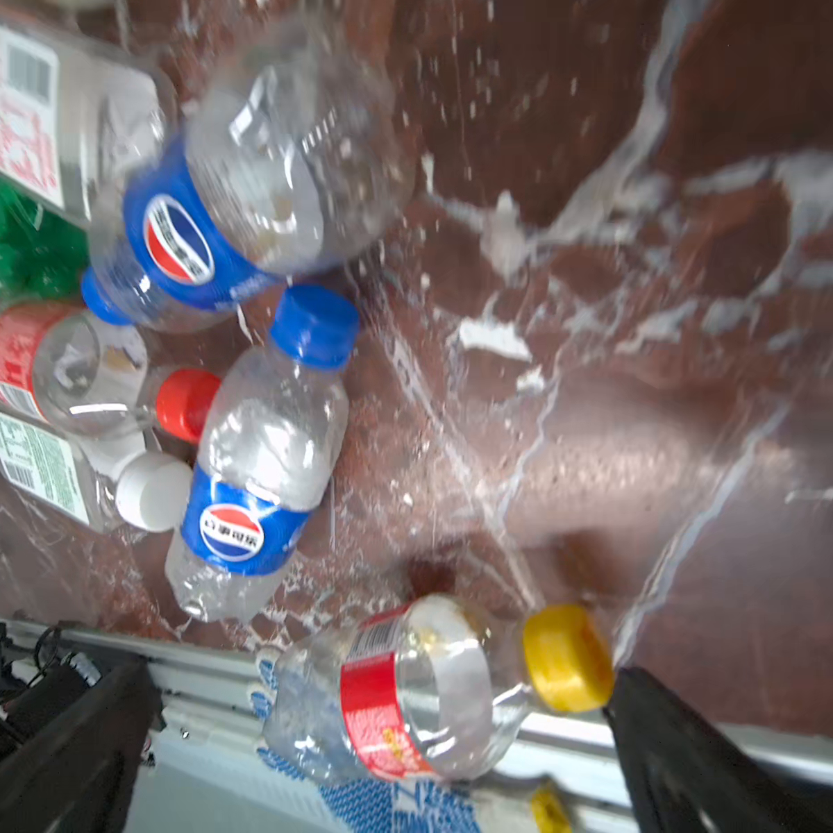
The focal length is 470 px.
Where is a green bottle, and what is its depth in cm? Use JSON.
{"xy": [10, 244], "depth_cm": 22.7}
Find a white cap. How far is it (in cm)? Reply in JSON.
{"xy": [153, 487], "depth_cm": 25.3}
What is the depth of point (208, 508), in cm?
18.4
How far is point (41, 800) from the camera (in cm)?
6.5
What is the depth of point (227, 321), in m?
0.23
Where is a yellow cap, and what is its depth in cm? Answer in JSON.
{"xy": [569, 661], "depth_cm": 15.2}
